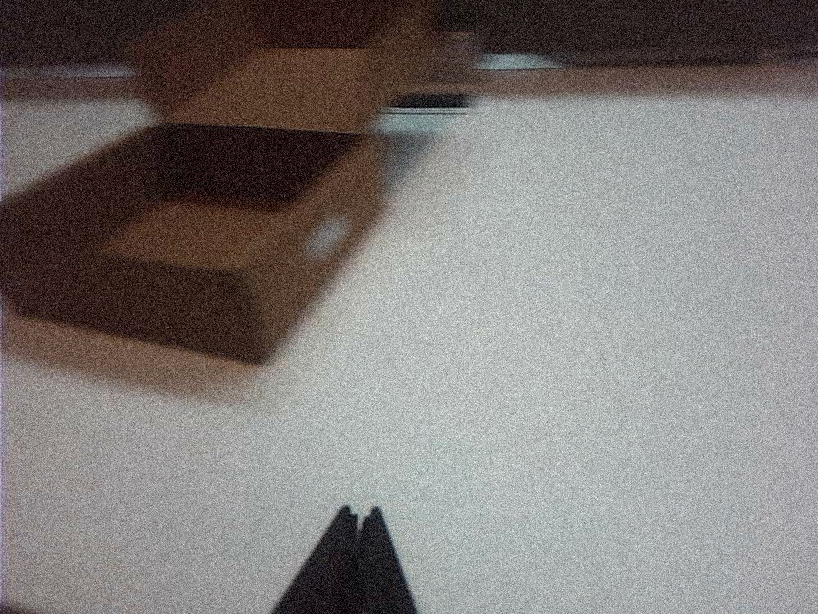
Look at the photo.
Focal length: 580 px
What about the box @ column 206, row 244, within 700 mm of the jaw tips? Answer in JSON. {"estimate": true}
